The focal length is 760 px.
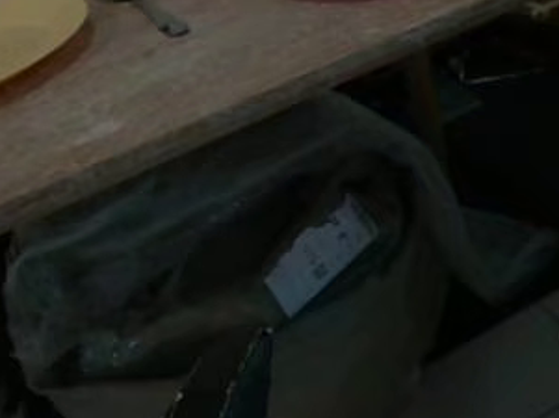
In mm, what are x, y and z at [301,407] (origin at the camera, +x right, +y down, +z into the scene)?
(23, 203, 766)

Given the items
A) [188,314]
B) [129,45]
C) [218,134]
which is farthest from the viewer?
[188,314]

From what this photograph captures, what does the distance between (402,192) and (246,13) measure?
1.148 ft

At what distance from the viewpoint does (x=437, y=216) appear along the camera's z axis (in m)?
0.920

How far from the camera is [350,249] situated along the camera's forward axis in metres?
0.740

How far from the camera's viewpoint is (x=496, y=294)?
1051 millimetres

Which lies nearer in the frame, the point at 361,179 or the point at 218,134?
the point at 218,134

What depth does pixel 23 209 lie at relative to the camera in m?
0.411

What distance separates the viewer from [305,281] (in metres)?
0.723

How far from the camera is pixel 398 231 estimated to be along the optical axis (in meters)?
0.786

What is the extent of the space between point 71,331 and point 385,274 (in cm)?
31.5

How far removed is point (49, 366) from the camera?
0.754 m

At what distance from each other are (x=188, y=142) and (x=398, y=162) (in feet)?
1.504

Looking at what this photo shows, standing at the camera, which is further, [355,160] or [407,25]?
[355,160]

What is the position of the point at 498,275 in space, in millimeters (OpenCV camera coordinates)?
(315, 95, 1057)

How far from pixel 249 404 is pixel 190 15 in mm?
497

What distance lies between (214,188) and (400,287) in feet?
0.732

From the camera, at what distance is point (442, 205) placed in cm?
91.7

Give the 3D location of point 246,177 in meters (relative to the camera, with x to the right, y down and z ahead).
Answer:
(-0.034, -0.033, 0.819)

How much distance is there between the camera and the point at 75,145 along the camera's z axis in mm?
439

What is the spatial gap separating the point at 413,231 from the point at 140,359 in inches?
12.21

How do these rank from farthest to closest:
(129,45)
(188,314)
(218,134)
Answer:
1. (188,314)
2. (129,45)
3. (218,134)
